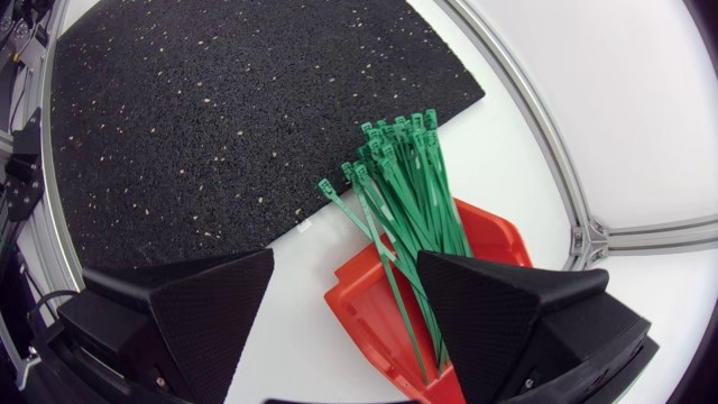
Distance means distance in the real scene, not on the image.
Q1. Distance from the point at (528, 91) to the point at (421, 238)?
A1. 33.9 centimetres.

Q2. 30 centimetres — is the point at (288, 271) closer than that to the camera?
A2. Yes.

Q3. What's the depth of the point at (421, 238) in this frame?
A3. 19.5 centimetres.

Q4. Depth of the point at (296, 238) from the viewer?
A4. 24.9 centimetres.

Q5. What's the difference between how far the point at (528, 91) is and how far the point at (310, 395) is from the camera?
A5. 9.8 centimetres.

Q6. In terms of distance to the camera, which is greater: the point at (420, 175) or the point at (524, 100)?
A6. The point at (524, 100).

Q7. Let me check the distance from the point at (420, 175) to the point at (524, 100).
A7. 32.6 centimetres.

